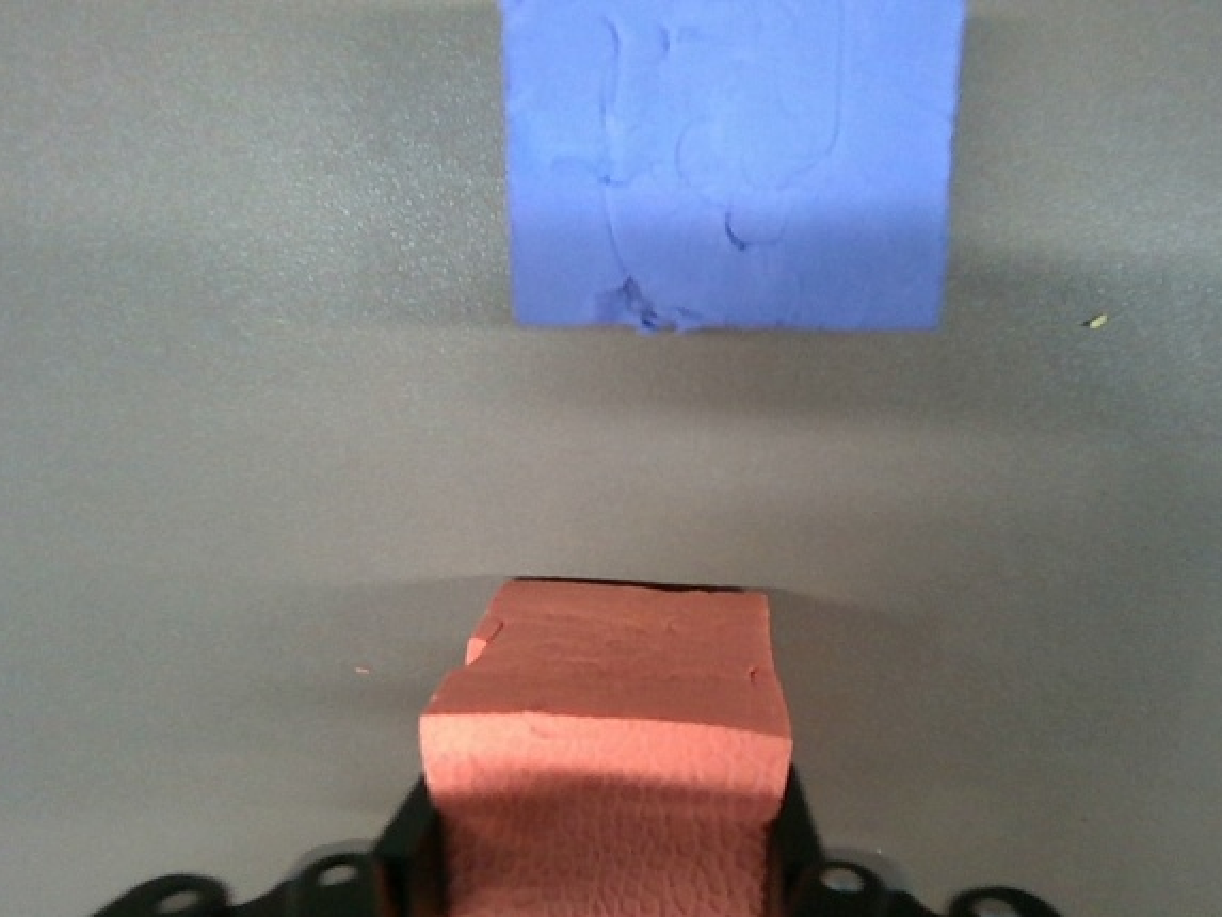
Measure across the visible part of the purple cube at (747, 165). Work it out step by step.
Physical span ≈ 6.1 cm
Edges: (506, 165), (950, 165)
Apparent span = 950 − 506 = 444 px
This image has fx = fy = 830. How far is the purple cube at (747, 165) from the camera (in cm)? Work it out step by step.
Depth = focal length × physical span ÷ apparent span = 830 × 6.1 ÷ 444 = 11.4 cm
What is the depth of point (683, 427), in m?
0.18
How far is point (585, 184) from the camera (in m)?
0.11
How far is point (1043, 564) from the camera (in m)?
0.19
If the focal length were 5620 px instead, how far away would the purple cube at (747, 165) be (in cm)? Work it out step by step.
Depth = focal length × physical span ÷ apparent span = 5620 × 6.1 ÷ 444 = 77.2 cm
